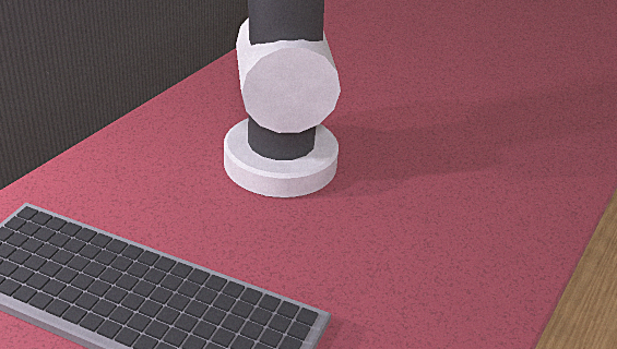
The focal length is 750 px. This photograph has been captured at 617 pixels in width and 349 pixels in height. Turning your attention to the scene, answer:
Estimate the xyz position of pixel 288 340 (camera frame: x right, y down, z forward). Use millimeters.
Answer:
(-18, 147, 665)

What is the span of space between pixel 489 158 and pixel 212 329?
450 millimetres

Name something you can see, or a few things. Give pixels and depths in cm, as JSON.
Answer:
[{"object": "keyboard", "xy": [143, 308], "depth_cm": 68.2}]

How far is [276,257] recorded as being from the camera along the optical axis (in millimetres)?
775

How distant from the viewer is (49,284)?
0.697m

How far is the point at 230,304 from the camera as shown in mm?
694

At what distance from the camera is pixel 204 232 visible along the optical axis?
799 mm

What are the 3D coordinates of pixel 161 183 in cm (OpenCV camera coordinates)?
(-17.2, 1.1, 86.3)

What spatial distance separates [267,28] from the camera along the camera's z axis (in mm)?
764

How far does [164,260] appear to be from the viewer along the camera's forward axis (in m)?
0.735

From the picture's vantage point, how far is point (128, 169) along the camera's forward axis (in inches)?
34.66

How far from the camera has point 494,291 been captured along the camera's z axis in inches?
29.91
